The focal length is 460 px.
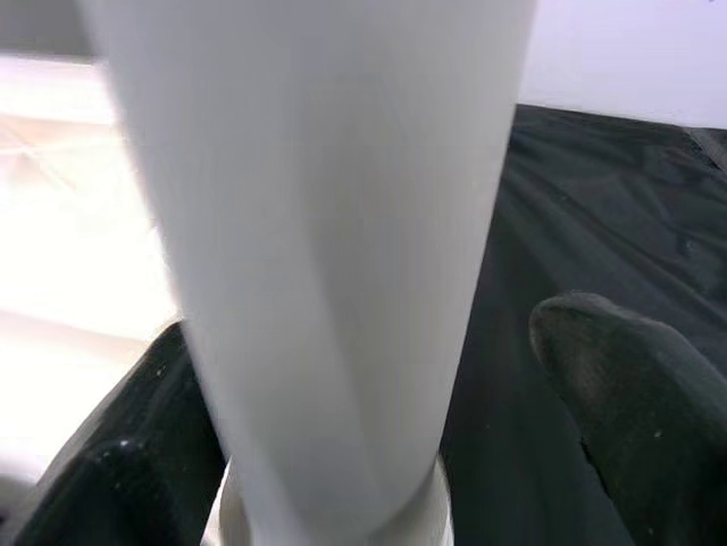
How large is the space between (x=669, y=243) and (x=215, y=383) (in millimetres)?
321

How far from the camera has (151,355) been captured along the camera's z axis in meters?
0.069

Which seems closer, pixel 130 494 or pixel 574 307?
pixel 130 494

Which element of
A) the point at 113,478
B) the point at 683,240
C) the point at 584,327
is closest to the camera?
the point at 113,478

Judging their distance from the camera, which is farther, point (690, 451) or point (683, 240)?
point (683, 240)

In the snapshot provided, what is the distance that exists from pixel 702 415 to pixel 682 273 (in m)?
0.263

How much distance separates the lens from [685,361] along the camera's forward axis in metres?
0.065

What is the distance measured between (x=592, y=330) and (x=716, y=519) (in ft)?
0.096

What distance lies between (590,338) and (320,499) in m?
0.051

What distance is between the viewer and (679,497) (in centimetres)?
6.1

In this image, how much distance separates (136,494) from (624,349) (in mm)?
72

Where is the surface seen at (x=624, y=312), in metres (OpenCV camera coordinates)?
(0.046, 0.008, 0.080)

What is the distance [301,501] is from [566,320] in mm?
56

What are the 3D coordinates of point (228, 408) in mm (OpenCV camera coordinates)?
(-19, 21, 67)

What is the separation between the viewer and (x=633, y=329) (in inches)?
2.87

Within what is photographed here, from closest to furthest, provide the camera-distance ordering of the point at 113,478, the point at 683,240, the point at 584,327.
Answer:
the point at 113,478 → the point at 584,327 → the point at 683,240

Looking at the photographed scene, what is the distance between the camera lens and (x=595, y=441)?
0.242ft

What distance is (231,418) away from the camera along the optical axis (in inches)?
2.66

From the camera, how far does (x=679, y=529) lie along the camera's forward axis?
6.1 centimetres

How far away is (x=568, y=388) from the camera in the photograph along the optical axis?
83 millimetres

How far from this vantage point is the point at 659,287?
10.46 inches

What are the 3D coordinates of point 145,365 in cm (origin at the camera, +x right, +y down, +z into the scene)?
(-3.2, 1.5, 6.7)

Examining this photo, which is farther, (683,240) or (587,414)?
(683,240)
